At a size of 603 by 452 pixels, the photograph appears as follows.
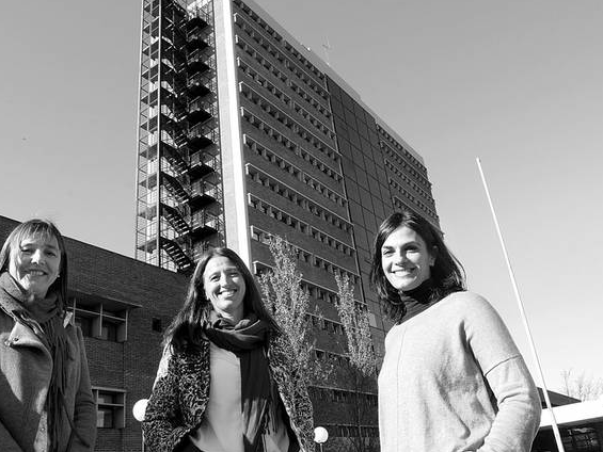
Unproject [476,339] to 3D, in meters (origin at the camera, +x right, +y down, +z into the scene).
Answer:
(0.68, 0.44, 2.12)

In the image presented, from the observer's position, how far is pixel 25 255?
8.51 ft

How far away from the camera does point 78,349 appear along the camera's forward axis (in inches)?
107

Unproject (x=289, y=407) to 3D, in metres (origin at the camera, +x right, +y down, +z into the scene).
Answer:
(-0.06, 0.92, 2.73)

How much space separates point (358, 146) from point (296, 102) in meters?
9.18

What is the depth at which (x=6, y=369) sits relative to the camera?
226 cm

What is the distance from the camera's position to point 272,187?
113 ft

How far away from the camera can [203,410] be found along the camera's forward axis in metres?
2.62

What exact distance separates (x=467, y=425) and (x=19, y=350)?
1878 mm

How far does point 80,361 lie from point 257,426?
0.98 m

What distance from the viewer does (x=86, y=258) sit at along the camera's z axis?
17.6 metres

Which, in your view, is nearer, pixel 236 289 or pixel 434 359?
pixel 434 359

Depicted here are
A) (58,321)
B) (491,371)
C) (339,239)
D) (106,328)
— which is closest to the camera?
(491,371)

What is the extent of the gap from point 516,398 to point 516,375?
0.28 feet

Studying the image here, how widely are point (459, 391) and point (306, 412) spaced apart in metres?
0.96

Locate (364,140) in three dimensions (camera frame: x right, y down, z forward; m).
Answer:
(5.85, -8.01, 50.57)

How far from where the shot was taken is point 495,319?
216 centimetres

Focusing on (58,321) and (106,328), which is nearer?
(58,321)

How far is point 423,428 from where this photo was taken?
2.08m

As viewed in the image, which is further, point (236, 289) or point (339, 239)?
point (339, 239)

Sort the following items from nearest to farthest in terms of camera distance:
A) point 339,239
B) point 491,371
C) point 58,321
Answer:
point 491,371 → point 58,321 → point 339,239

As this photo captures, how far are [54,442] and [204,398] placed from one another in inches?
27.0

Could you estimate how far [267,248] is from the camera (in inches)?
1210
